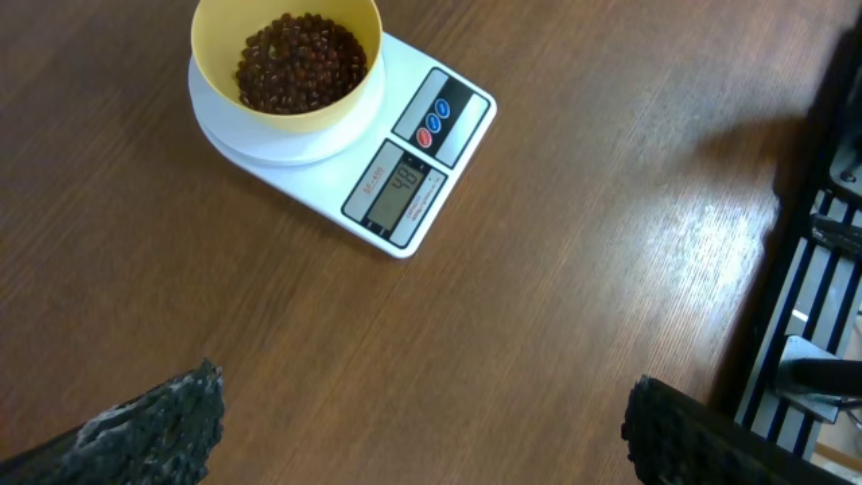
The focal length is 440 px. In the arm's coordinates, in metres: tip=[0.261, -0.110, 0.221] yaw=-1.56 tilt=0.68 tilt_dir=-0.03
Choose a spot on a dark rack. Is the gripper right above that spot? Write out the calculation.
Dark rack: pixel (822, 270)
Going straight down, the gripper lands at: (418, 360)
Gap right in the picture ≈ 0.317 m
Gap up in the picture ≈ 0.071 m
Picture right, in the arm's axes = (cos(yaw), sin(yaw)) = (cos(-1.56), sin(-1.56)) = (0.011, -1.000)
Picture up, in the arm's axes = (-sin(yaw), cos(yaw)) = (1.000, 0.011)
Move = gap right · picture right + gap up · picture up = 0.317 · (0.011, -1.000) + 0.071 · (1.000, 0.011) = (0.074, -0.316) m
Goal = tip + move = (0.261, -0.110) + (0.074, -0.316) = (0.335, -0.426) m
Distance to move = √(0.074² + (-0.316)²) = 0.325 m
Lined up (within 0.02 m)? 0.325 ≥ 0.02, so no
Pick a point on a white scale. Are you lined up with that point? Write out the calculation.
White scale: pixel (403, 202)
Going straight down, the gripper lands at: (418, 360)
Gap right in the picture ≈ -0.013 m
Gap up in the picture ≈ 0.115 m
Picture right, in the arm's axes = (cos(yaw), sin(yaw)) = (cos(-1.56), sin(-1.56)) = (0.011, -1.000)
Picture up, in the arm's axes = (-sin(yaw), cos(yaw)) = (1.000, 0.011)
Move = gap right · picture right + gap up · picture up = -0.013 · (0.011, -1.000) + 0.115 · (1.000, 0.011) = (0.115, 0.014) m
Goal = tip + move = (0.261, -0.110) + (0.115, 0.014) = (0.376, -0.096) m
Distance to move = √(0.115² + 0.014²) = 0.116 m
Lined up (within 0.02 m)? 0.116 ≥ 0.02, so no
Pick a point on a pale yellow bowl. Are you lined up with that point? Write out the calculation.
Pale yellow bowl: pixel (216, 39)
Going straight down, the gripper lands at: (418, 360)
Gap right in the picture ≈ -0.139 m
Gap up in the picture ≈ 0.209 m
Picture right, in the arm's axes = (cos(yaw), sin(yaw)) = (cos(-1.56), sin(-1.56)) = (0.011, -1.000)
Picture up, in the arm's axes = (-sin(yaw), cos(yaw)) = (1.000, 0.011)
Move = gap right · picture right + gap up · picture up = -0.139 · (0.011, -1.000) + 0.209 · (1.000, 0.011) = (0.207, 0.141) m
Goal = tip + move = (0.261, -0.110) + (0.207, 0.141) = (0.468, 0.031) m
Distance to move = √(0.207² + 0.141²) = 0.250 m
Lined up (within 0.02 m)? 0.250 ≥ 0.02, so no
